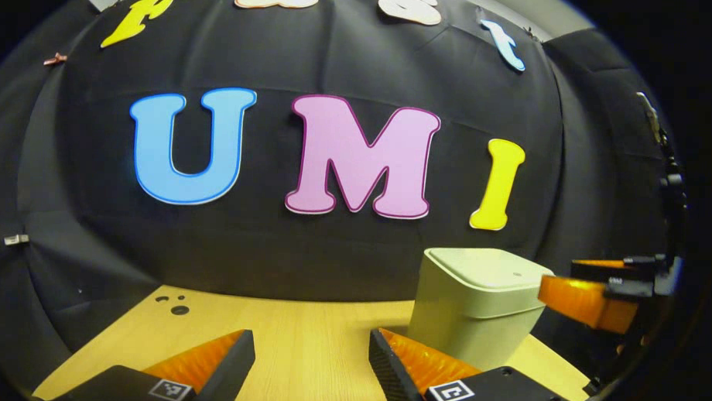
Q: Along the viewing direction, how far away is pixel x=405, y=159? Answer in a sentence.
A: Pixel x=405, y=159 has a depth from the camera of 59.6 centimetres.
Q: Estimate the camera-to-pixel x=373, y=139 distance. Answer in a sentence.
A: Relative to the camera, pixel x=373, y=139 sits at a depth of 57.8 centimetres.
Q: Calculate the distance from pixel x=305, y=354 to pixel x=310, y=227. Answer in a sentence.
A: Pixel x=310, y=227 lies at a distance from pixel x=305, y=354 of about 34.0 centimetres.
